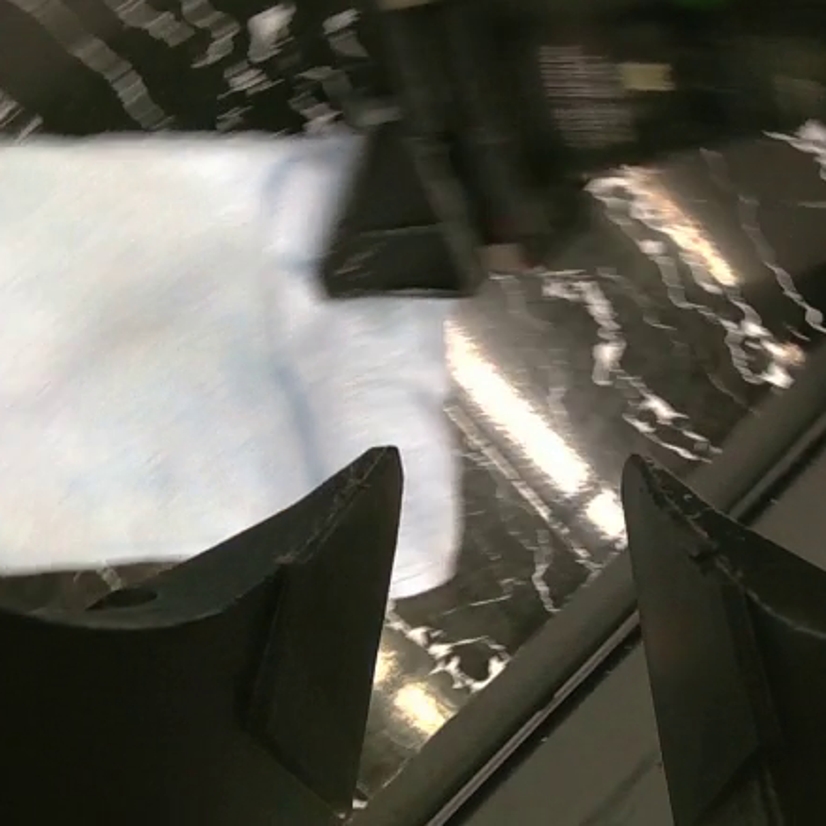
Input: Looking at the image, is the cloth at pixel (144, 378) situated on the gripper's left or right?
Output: left
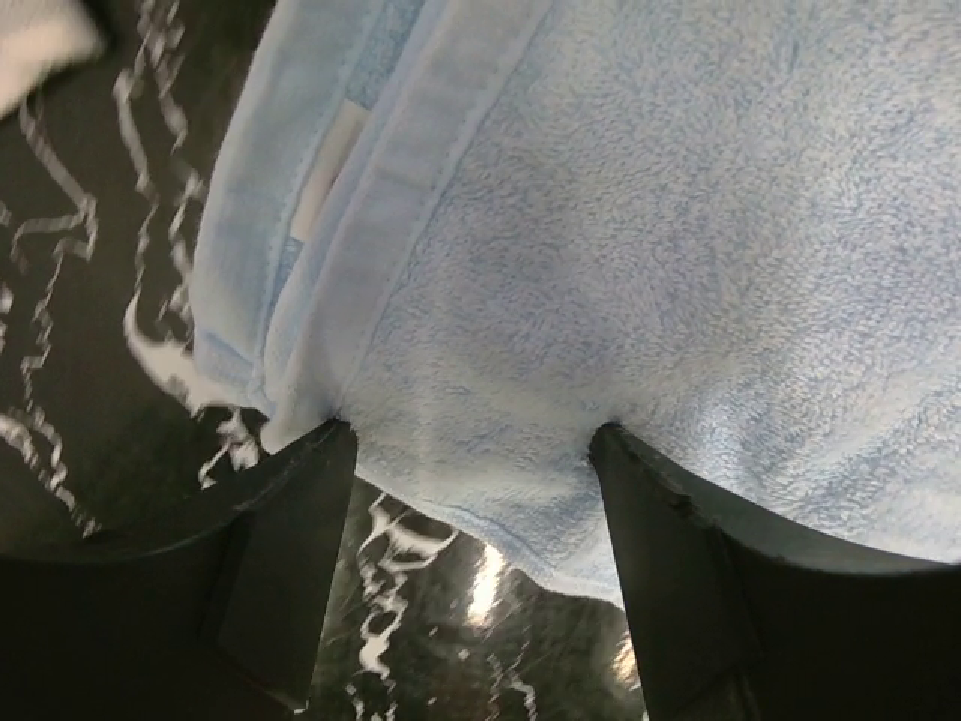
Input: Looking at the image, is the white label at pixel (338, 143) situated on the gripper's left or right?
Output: left
